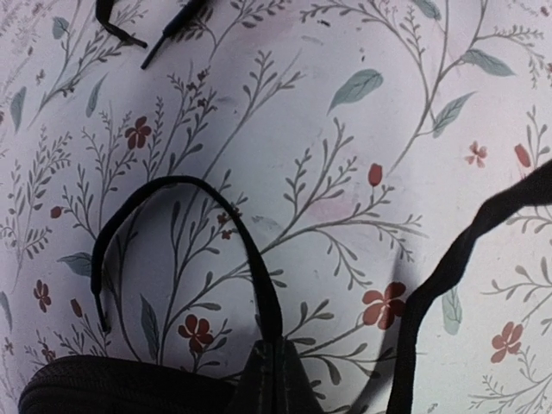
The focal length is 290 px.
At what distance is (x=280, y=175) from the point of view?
0.107 meters

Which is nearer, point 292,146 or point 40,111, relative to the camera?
point 292,146

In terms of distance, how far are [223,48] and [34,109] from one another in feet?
0.412

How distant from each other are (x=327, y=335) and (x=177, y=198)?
0.256ft

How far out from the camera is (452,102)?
0.099m

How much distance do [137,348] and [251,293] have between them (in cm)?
6.1

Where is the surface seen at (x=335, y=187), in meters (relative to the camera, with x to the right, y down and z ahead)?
(0.022, -0.005, 0.104)

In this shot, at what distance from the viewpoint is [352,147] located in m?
0.104

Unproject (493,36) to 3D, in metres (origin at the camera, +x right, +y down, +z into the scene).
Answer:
(0.105, -0.079, 0.098)

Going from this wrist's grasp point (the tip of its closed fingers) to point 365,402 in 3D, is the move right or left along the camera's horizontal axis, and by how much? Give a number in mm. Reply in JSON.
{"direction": "right", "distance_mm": 36}

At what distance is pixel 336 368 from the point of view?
0.098 meters

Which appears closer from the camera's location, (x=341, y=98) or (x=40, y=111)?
(x=341, y=98)

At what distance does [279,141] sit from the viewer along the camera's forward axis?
0.108m

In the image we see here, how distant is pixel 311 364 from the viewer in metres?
0.100

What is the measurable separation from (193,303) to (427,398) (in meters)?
0.104

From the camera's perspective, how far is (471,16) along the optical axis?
10.0cm

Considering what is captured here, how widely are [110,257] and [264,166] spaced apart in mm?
78

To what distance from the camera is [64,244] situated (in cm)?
12.0

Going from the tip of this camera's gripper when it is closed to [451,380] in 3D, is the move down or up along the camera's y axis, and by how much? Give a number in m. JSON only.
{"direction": "down", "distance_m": 0.021}

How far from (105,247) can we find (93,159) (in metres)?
0.041

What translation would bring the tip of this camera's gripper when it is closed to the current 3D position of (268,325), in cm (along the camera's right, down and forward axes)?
(-0.2, -0.6, 1.0)

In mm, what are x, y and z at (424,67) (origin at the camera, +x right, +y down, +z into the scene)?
(63, -56, 102)

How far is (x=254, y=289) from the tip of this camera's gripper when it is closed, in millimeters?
24

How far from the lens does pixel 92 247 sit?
0.383 ft
